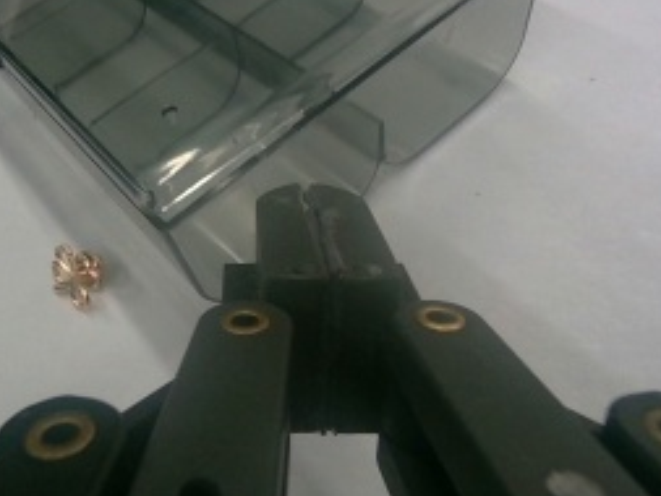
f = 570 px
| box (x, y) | <236, 43> |
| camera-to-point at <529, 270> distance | 15 cm |
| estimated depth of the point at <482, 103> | 18 cm |
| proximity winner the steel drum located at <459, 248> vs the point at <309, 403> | not in this picture |
